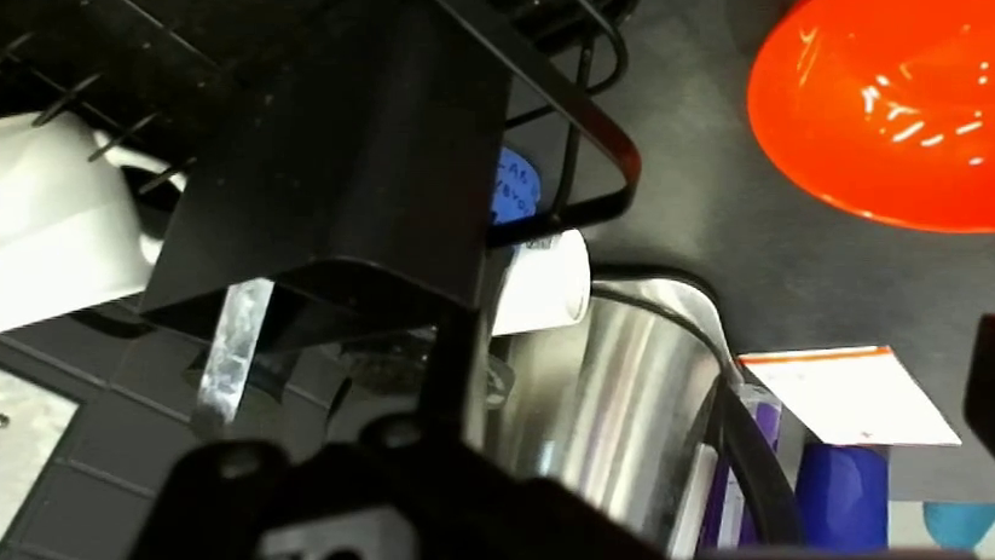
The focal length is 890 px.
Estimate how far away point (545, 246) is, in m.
0.49
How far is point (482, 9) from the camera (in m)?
0.21
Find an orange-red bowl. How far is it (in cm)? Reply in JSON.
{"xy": [982, 69], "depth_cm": 33.3}
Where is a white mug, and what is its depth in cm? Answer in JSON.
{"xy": [51, 215], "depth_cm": 41.0}
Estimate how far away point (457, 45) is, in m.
0.28
